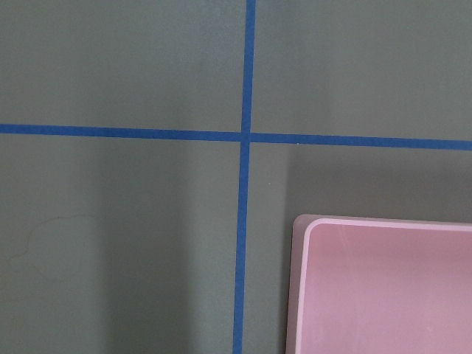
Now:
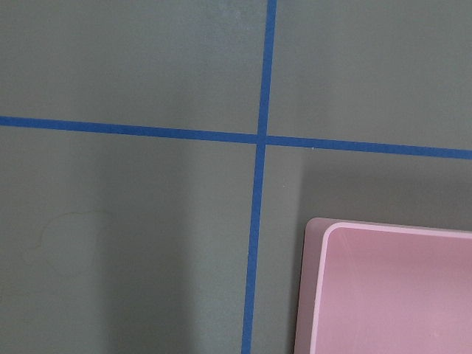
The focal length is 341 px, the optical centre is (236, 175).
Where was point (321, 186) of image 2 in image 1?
[307, 183]
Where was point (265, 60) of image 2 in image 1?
[246, 56]
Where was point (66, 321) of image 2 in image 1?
[56, 326]
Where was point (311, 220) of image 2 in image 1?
[298, 217]
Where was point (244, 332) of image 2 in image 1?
[235, 332]
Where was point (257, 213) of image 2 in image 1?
[244, 212]
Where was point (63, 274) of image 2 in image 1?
[50, 279]
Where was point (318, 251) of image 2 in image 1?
[301, 248]
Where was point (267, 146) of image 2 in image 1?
[251, 143]
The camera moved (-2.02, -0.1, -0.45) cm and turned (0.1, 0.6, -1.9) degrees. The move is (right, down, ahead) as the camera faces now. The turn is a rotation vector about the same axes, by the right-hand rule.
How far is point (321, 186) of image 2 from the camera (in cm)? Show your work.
In image 1: (307, 183)
Lens distortion: small
Without the rotation = (307, 183) rotated by (-0.1, -0.6, 1.9) degrees = (303, 186)
Parallax in x = 303 - 321 = -18 px
Pixels from centre = 303 - 236 = 67 px
Depth = (focal length · move right - pixels from centre · move ahead) / parallax = (341 · (-2.02) - 67 · (-0.45)) / (-18) = (-688.82 - (-30.15)) / (-18) = -658.67 / (-18) = 36.6 cm
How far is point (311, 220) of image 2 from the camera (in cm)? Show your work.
In image 1: (298, 217)
Lens distortion: small
Without the rotation = (298, 217) rotated by (-0.1, -0.6, 1.9) degrees = (293, 219)
Parallax in x = 293 - 311 = -18 px
Pixels from centre = 293 - 236 = 57 px
Depth = (focal length · move right - pixels from centre · move ahead) / parallax = (341 · (-2.02) - 57 · (-0.45)) / (-18) = (-688.82 - (-25.65)) / (-18) = -663.17 / (-18) = 36.8 cm
